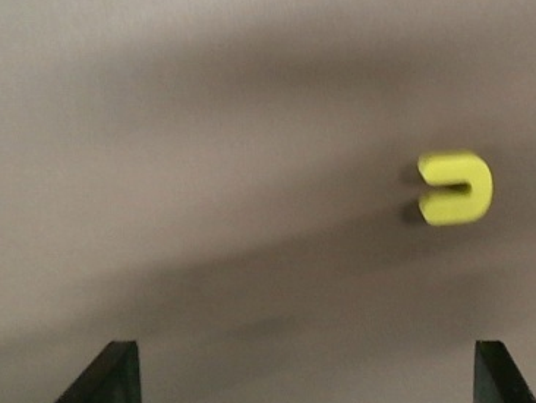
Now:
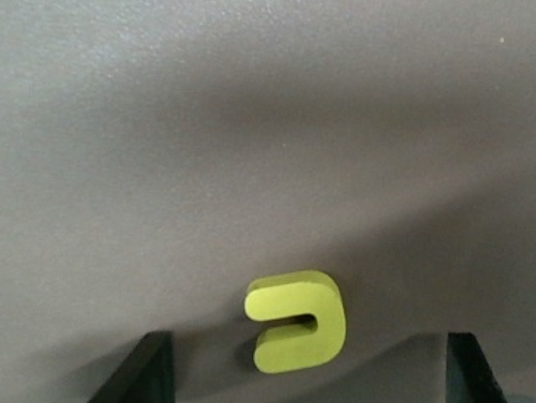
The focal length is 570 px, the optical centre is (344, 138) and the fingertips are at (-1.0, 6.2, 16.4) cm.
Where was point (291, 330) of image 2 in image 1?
[449, 194]
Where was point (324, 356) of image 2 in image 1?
[473, 217]
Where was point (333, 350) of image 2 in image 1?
[480, 212]
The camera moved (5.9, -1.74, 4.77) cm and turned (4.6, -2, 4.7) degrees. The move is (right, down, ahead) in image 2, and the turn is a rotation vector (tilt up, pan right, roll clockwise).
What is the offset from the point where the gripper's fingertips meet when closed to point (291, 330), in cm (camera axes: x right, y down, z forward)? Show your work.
Match in image 1: (449, 194)
Lens distortion: small
With the camera's turn undone = (449, 194) rotated by (-4.6, 2, -4.7) degrees = (477, 231)
Shift in x = 477 - 291 = 186 px
Pixels from centre = 477 - 344 = 133 px
Depth = (focal length * move right - pixels from centre * move ahead) / shift = (570 * 5.9 - 133 * 4.77) / 186 = (3363 - 634.41) / 186 = 2728.59 / 186 = 14.7 cm
Right of the camera = (x - centre x) * depth / focal length = (291 - 344) * 14.7 / 570 = -1.4 cm
Down from the camera = (y - centre y) * depth / focal length = (330 - 138) * 14.7 / 570 = 5.0 cm
Offset = (right, down, depth) - fingertips = (-1.4, 5.0, 14.7) - (-1.0, 6.2, 16.4) = (-0.4, -1.2, -1.7) cm
Is that point where the fingertips would close? maybe
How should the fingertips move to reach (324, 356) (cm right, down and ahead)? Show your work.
Match in image 1: (473, 217)
Lens distortion: small
With the camera's turn undone = (473, 217) rotated by (-4.6, 2, -4.7) degrees = (504, 253)
Shift in x = 504 - 324 = 180 px
Pixels from centre = 504 - 344 = 160 px
Depth = (focal length * move right - pixels from centre * move ahead) / shift = (570 * 5.9 - 160 * 4.77) / 180 = (3363 - 763.2) / 180 = 2599.8 / 180 = 14.4 cm
Right of the camera = (x - centre x) * depth / focal length = (324 - 344) * 14.4 / 570 = -0.5 cm
Down from the camera = (y - centre y) * depth / focal length = (356 - 138) * 14.4 / 570 = 5.5 cm
Offset = (right, down, depth) - fingertips = (-0.5, 5.5, 14.4) - (-1.0, 6.2, 16.4) = (0.5, -0.7, -2.0) cm
Is that point where the fingertips would close? yes
